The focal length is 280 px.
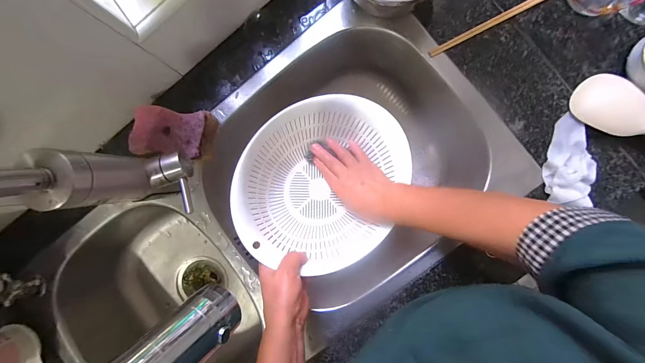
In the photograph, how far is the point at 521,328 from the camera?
0.235 meters

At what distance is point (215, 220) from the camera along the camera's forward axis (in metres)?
0.456

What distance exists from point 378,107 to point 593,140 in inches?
12.21

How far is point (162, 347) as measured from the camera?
21.1 cm

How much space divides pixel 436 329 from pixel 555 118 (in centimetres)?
35.1

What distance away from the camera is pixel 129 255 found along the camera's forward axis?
2.003 feet

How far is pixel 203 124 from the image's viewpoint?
0.415 m

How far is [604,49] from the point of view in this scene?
0.412 meters

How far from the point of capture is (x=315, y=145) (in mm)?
503

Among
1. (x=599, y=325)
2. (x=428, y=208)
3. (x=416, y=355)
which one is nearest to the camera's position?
(x=599, y=325)

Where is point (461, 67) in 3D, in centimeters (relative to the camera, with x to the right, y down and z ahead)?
(20.9, -17.1, 42.8)

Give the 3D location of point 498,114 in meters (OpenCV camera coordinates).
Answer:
(0.257, -0.098, 0.416)

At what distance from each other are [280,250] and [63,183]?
253 mm

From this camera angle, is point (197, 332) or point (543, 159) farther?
point (543, 159)

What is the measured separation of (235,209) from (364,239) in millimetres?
195

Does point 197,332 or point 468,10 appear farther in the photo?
point 468,10

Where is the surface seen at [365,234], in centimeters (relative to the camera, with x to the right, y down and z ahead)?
(6.7, 8.3, 44.4)

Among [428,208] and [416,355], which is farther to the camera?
[428,208]

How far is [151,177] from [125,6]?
0.713 feet

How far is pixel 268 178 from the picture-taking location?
47.7 cm

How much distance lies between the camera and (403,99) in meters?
0.557

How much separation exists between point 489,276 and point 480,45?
340 mm

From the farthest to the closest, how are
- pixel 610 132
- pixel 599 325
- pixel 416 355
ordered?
pixel 610 132
pixel 416 355
pixel 599 325
